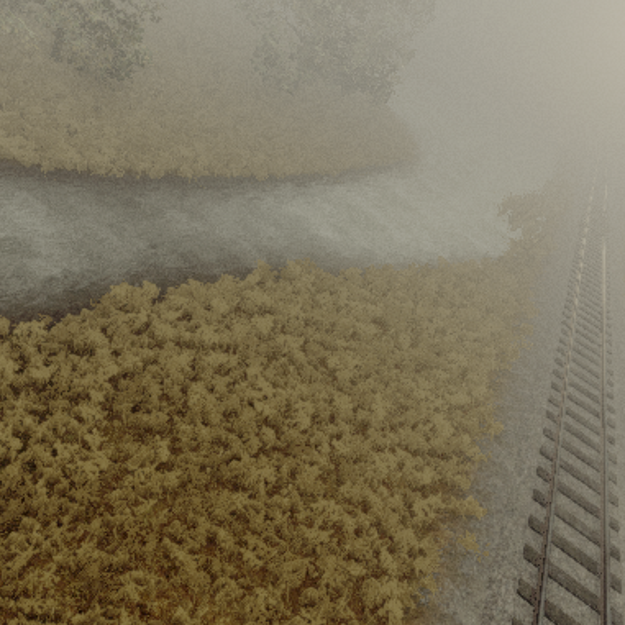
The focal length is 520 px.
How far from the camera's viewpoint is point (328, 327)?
1685cm

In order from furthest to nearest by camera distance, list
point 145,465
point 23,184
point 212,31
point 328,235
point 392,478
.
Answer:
point 212,31 → point 328,235 → point 23,184 → point 392,478 → point 145,465

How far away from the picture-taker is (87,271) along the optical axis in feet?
49.3

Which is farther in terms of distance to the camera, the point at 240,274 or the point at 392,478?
the point at 240,274

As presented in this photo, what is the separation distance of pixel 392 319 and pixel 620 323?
51.6ft

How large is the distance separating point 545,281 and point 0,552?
25.7m

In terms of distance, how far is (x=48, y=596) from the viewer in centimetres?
883

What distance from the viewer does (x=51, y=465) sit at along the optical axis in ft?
34.0

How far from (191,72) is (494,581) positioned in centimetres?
3003

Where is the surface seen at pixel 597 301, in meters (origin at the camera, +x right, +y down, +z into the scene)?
(15.57, -0.70, 27.54)

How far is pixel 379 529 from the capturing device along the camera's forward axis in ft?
39.7

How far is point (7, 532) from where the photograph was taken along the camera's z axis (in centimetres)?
892

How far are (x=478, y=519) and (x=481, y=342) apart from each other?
8714 millimetres

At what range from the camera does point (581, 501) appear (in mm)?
14384

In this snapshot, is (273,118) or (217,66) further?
(217,66)

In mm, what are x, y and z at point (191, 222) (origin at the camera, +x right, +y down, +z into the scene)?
(-4301, -3329, 19040)

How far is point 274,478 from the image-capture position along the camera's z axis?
37.7 ft

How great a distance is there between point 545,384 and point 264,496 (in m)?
11.9

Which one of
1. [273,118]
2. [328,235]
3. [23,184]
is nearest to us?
[23,184]

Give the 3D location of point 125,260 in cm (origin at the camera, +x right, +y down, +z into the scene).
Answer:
(-552, -164, 1602)

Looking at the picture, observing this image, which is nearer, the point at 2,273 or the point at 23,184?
the point at 2,273
